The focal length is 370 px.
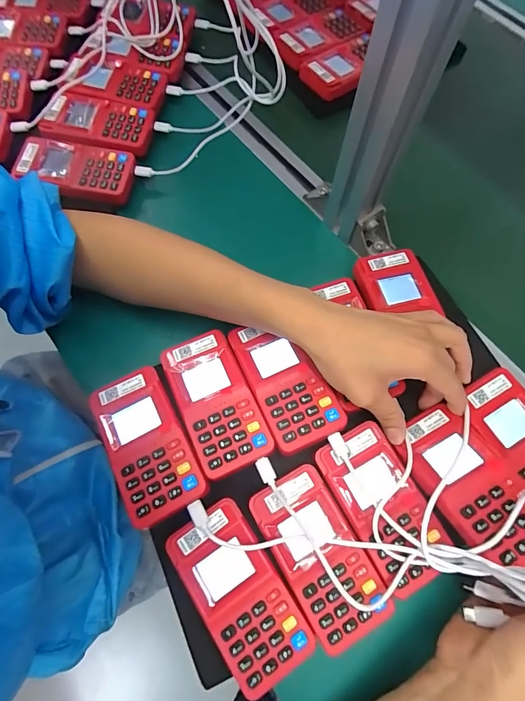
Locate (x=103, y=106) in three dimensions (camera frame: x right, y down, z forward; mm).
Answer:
(-179, -275, 415)

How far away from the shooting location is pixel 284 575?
272mm

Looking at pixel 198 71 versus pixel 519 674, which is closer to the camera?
pixel 519 674

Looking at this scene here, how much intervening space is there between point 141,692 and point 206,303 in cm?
105.9

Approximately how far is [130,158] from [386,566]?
1.483 ft

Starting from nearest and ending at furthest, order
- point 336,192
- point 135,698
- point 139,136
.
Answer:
point 336,192 → point 139,136 → point 135,698

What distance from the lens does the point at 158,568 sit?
487mm

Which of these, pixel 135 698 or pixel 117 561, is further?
pixel 135 698

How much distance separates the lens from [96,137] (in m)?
0.403

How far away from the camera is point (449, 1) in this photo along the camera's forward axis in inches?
7.85

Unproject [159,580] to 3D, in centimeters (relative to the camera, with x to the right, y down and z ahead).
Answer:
(-13.9, 31.2, 50.0)

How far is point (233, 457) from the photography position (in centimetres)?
29.0

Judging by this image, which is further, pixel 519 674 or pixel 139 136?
pixel 139 136

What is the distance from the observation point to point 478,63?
513mm

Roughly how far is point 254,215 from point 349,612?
394 millimetres

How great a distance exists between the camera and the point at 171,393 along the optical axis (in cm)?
31.0

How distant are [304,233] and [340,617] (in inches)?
14.14

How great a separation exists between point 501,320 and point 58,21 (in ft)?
2.487

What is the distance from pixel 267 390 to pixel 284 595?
151mm

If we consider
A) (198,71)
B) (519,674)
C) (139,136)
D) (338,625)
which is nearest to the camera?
(519,674)

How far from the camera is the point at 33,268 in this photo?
0.273 metres

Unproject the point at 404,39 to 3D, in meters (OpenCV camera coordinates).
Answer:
(0.084, -0.184, 0.218)

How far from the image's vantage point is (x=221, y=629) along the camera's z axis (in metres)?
0.260
